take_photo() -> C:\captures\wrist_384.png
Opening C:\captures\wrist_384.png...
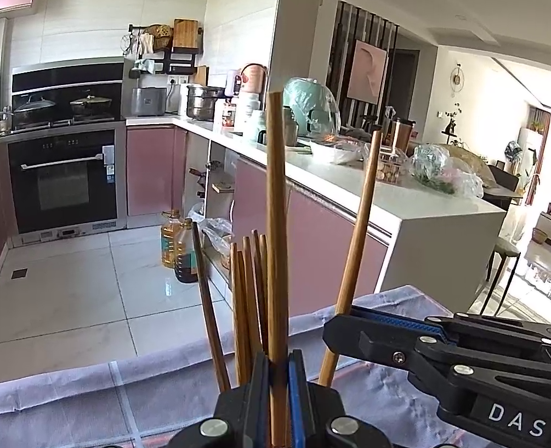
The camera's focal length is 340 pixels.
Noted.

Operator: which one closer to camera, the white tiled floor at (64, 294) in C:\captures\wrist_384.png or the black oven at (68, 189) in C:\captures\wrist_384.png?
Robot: white tiled floor
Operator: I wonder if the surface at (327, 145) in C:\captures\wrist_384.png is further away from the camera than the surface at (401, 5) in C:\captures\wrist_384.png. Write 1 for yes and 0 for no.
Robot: 0
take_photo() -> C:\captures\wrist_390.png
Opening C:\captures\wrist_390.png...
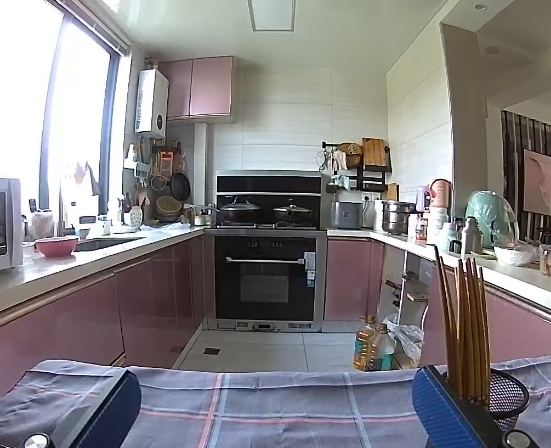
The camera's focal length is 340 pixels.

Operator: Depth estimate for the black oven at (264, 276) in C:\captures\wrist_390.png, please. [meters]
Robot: 2.45
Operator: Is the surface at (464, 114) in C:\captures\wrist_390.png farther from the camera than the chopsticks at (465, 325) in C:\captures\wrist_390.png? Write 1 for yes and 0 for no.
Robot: 1
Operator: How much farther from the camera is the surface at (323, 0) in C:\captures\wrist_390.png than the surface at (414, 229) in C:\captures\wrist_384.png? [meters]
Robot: 1.06
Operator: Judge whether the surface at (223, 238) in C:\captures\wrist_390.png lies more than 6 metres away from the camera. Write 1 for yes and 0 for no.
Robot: 0
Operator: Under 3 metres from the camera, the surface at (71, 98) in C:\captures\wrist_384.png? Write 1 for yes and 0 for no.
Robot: 1
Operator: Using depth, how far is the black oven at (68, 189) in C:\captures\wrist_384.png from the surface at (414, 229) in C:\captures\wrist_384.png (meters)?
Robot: 2.10
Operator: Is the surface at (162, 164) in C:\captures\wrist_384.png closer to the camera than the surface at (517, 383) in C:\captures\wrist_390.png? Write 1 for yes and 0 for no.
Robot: 0
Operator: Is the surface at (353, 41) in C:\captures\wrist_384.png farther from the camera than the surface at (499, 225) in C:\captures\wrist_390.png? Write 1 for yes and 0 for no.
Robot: 1
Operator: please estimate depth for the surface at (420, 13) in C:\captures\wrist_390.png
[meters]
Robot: 1.73
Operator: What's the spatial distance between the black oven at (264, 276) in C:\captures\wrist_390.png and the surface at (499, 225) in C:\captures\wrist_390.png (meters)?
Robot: 1.63
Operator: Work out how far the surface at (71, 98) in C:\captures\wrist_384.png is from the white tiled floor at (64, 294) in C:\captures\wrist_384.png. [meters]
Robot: 1.40
